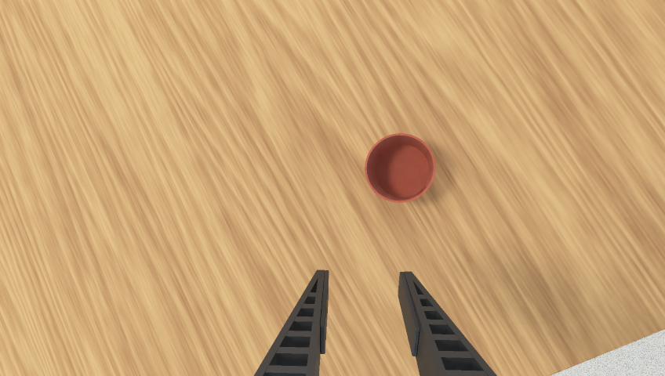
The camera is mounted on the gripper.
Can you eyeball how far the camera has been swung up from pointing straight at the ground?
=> 15 deg.
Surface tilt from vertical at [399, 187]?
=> 90 deg.
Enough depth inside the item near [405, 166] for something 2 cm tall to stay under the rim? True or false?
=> True.
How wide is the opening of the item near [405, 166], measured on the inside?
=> 5 cm.
